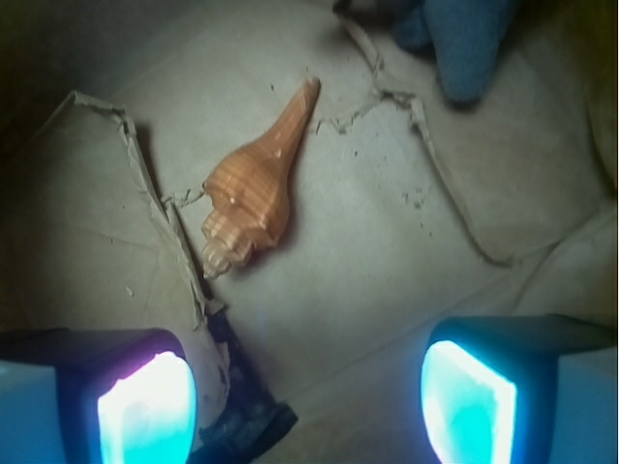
Range to pixel (352, 32)?
Answer:
5.2 inches
Point to a shell, then give the depth in inches.
Answer:
(257, 185), 4.7 inches
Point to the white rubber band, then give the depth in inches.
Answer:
no white rubber band visible
